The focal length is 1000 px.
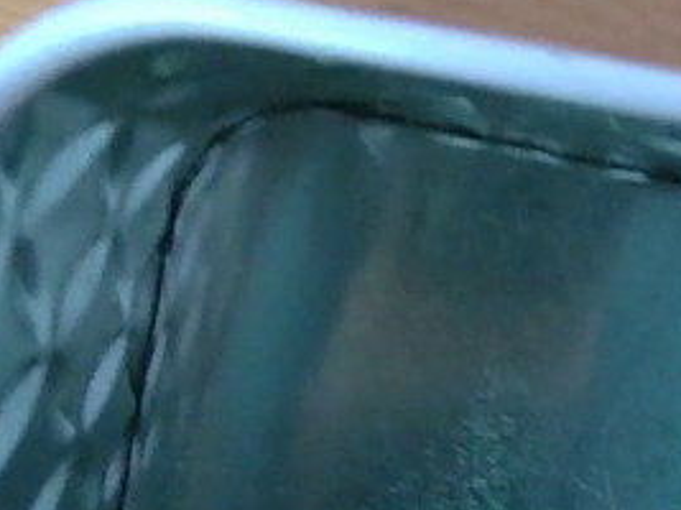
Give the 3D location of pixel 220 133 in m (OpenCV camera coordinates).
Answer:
(-0.011, -0.011, 0.097)

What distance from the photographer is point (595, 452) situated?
9.4cm

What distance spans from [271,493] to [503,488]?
0.075 feet

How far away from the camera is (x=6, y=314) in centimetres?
6.9

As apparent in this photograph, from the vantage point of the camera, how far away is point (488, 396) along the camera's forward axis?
0.095 m

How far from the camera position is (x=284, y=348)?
0.318 feet

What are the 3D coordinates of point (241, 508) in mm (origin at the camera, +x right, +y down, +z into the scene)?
(-10, 25, 98)

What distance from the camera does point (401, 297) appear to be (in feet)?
0.313

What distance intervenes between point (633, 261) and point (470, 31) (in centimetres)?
2.6

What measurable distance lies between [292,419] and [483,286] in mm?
23

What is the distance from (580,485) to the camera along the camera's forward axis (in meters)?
0.094

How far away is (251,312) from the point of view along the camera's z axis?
97 mm

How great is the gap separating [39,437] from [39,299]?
0.012 m

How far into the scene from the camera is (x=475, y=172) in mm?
94

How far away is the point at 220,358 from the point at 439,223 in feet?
0.082

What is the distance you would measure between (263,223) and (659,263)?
1.47 inches

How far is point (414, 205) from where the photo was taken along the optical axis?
95 millimetres

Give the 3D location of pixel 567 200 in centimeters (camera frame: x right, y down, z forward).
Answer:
(2.1, -0.5, 9.3)
